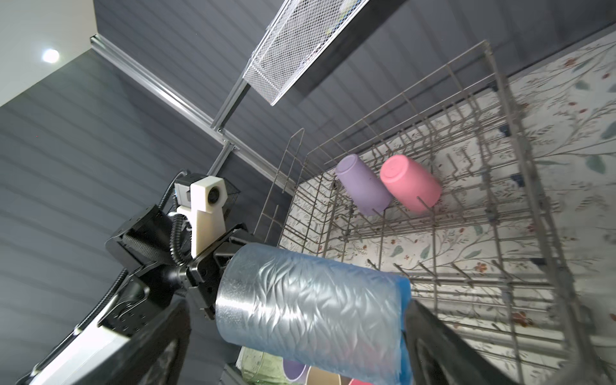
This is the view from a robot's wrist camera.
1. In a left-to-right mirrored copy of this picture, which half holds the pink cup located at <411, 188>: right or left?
Left.
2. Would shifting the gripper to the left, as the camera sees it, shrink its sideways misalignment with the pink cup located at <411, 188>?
No.
